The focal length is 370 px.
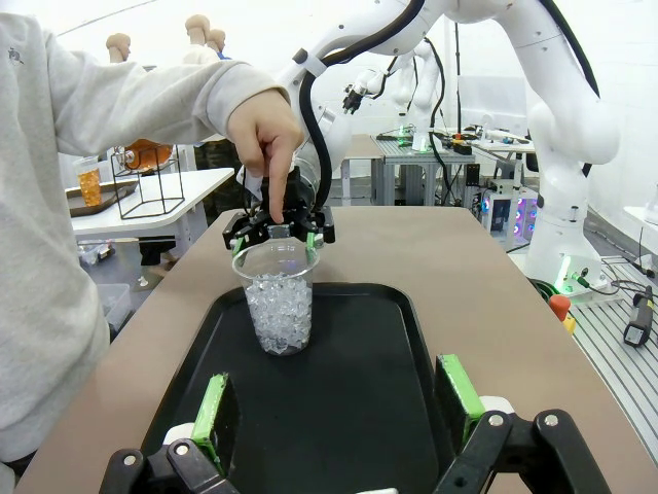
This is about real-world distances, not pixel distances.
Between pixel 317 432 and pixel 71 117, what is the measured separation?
0.47 meters

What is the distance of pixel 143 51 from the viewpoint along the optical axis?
3.32 meters

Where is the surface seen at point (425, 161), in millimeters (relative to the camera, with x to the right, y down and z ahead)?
(559, -670, 2248)

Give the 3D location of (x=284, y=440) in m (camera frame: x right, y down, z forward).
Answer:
(-0.047, 0.154, 0.303)

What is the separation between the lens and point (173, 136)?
1.358ft

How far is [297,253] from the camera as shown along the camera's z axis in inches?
16.31

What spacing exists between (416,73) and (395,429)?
2.58 m

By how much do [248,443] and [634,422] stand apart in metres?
0.54

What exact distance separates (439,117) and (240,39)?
222.7cm

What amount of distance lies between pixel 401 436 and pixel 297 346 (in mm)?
158

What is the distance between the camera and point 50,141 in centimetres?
34.6

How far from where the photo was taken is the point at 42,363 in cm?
33.1

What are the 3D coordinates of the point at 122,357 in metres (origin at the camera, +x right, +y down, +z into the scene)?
(-0.263, 0.111, 0.395)

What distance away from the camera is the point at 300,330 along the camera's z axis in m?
0.40

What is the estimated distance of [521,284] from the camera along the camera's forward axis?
1.752 feet

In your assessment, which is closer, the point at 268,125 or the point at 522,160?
the point at 268,125

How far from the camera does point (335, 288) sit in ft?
1.69

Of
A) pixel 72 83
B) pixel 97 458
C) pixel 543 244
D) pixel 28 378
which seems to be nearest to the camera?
pixel 97 458

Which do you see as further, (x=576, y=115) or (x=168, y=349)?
(x=576, y=115)

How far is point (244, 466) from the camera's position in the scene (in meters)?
0.28

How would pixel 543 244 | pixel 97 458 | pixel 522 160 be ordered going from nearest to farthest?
pixel 97 458, pixel 543 244, pixel 522 160

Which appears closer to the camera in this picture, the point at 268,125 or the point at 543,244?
the point at 268,125

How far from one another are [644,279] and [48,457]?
122.4cm
